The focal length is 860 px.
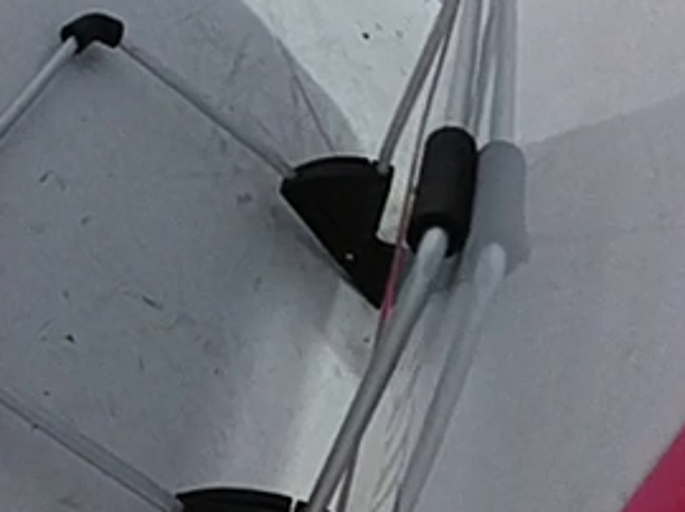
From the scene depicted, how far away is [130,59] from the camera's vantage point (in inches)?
12.31

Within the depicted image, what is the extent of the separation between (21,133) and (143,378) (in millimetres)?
85

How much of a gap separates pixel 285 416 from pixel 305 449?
13mm

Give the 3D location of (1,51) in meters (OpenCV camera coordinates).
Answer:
(-0.110, -0.066, 0.260)

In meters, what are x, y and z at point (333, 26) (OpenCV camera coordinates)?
(-0.004, -0.129, 0.473)

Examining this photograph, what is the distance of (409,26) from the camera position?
575 millimetres

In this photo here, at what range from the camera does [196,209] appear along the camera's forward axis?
0.30 m

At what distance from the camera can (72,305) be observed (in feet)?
0.77

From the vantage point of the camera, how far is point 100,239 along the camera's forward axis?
0.839 feet

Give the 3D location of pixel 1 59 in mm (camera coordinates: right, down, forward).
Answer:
(-110, -63, 258)

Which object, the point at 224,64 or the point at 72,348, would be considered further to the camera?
the point at 224,64

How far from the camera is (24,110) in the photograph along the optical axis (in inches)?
10.05

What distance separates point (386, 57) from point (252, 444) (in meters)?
0.31

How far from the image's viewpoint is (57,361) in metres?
0.22

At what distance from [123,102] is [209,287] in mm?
74

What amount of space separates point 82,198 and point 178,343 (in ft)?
0.18

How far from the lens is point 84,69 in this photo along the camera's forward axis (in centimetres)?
28.9

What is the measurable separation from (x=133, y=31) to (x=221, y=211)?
82 millimetres

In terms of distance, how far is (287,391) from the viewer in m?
0.29
